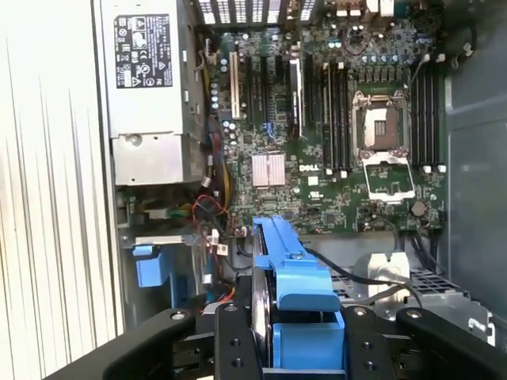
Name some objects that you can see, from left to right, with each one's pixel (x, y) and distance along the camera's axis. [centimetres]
- white plastic connector: [222, 249], 39.5 cm
- black RAM slot: [249, 89], 41.5 cm
- black RAM slot: [264, 82], 41.7 cm
- black RAM slot: [295, 122], 35.6 cm
- green motherboard: [295, 176], 43.1 cm
- blue plastic bracket: [303, 283], 9.2 cm
- black RAM slot: [309, 77], 41.7 cm
- blue plastic bracket: [312, 346], 8.8 cm
- black RAM slot: [327, 134], 42.0 cm
- black RAM slot: [337, 125], 42.2 cm
- black RAM slot: [343, 110], 42.3 cm
- black RAM slot: [415, 100], 42.4 cm
- black RAM slot: [428, 73], 42.1 cm
- black RAM slot: [436, 74], 42.2 cm

